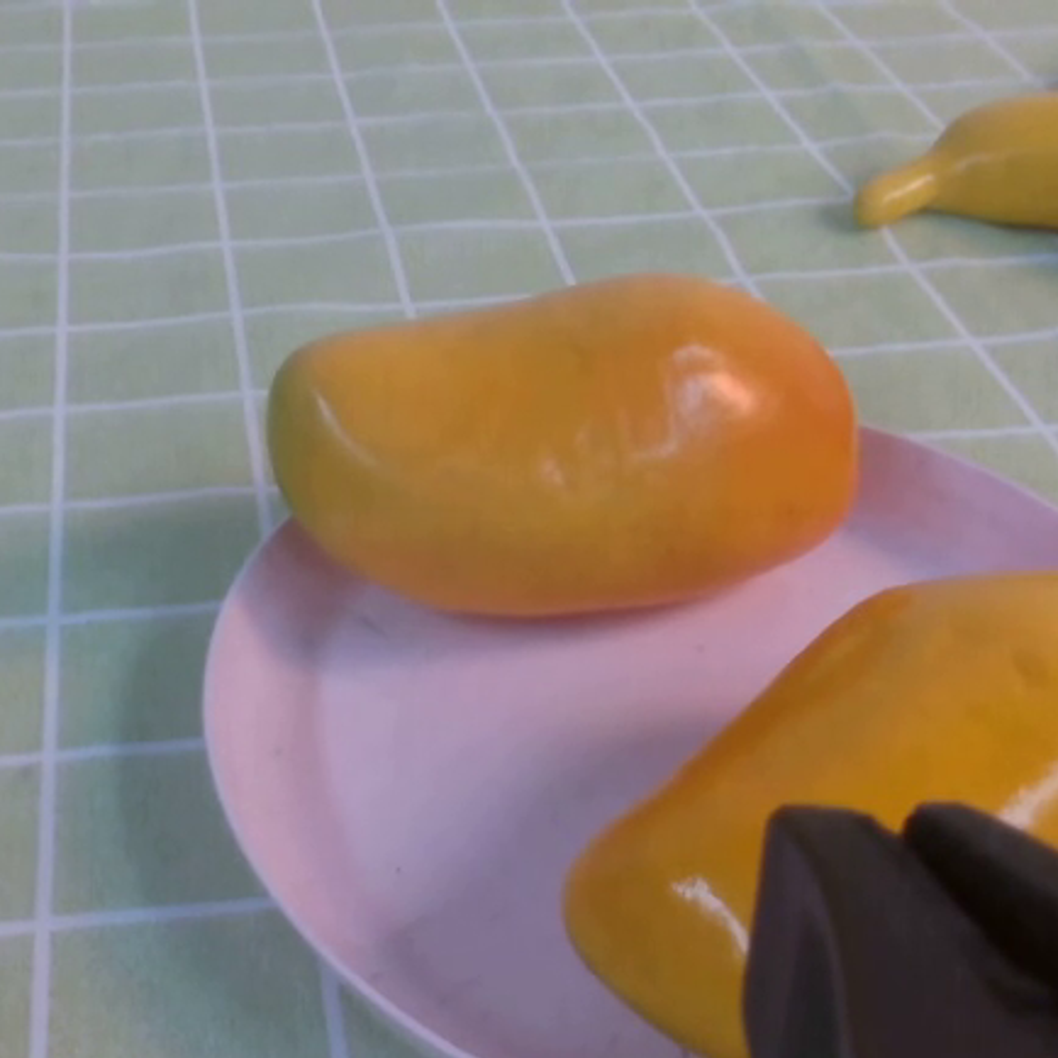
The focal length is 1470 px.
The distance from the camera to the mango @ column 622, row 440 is 26.5 centimeters.
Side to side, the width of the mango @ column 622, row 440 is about 6.2 centimeters.
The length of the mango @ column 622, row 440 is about 10.9 centimeters.
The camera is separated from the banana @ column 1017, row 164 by 41.1 centimeters.
